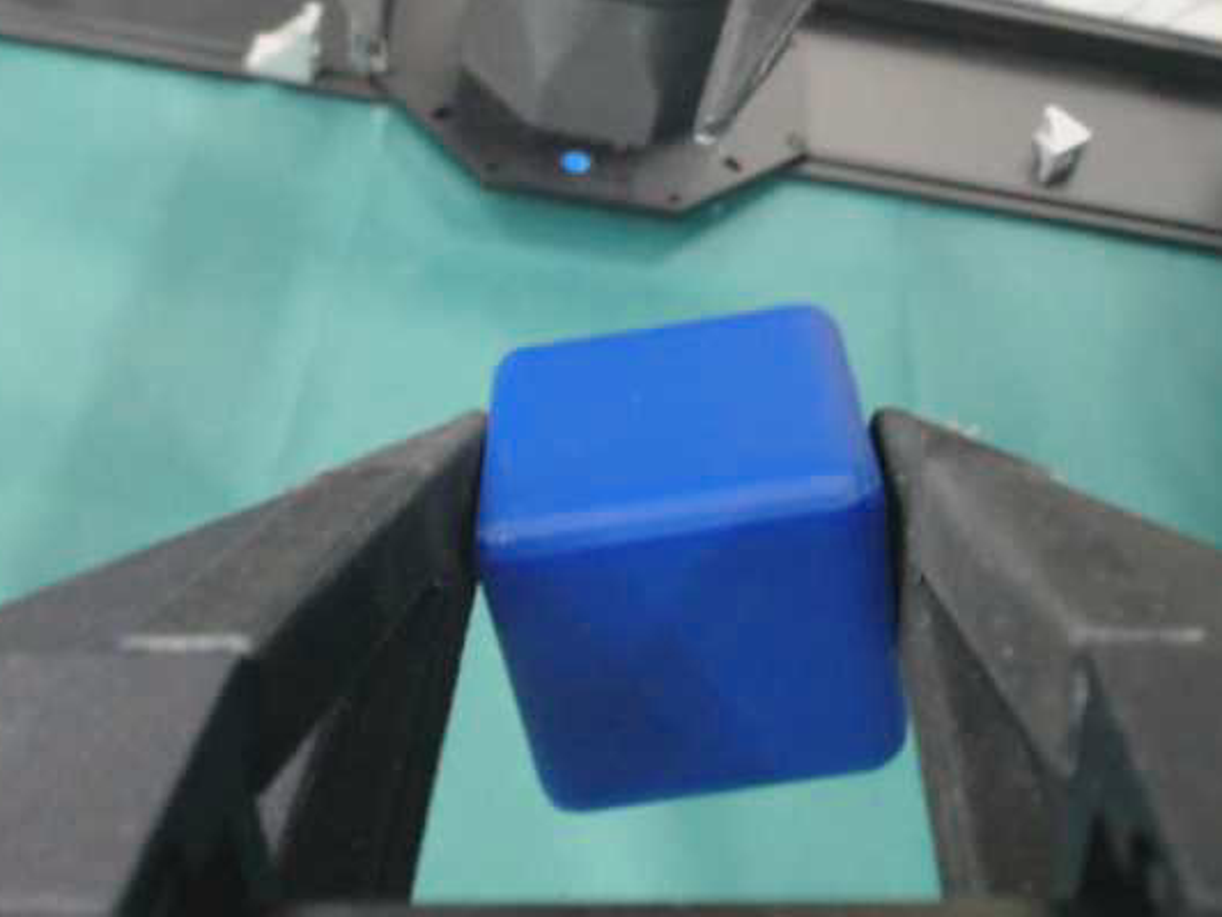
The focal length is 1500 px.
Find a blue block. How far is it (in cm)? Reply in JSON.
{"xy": [687, 573], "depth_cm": 14.0}
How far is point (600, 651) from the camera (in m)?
0.143
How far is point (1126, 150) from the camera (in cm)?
72.7
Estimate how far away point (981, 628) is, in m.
0.108
